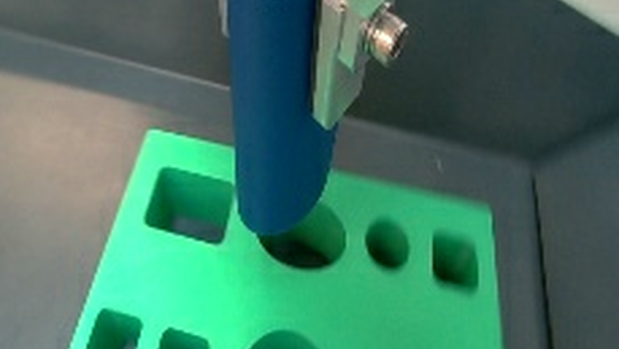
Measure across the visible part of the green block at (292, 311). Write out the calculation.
True size ≈ 23.5 cm
Edge pixels: (85, 311), (498, 311)
Size in the image = 498 − 85 = 413 px
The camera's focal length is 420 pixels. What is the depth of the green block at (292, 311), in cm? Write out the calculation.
Depth = focal length × true size / size in the image = 420 × 23.5 / 413 = 23.9 cm
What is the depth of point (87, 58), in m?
0.401
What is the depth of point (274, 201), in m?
0.166
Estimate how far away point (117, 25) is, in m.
0.379
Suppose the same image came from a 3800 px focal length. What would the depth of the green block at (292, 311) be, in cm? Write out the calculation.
Depth = focal length × true size / size in the image = 3800 × 23.5 / 413 = 216.2 cm
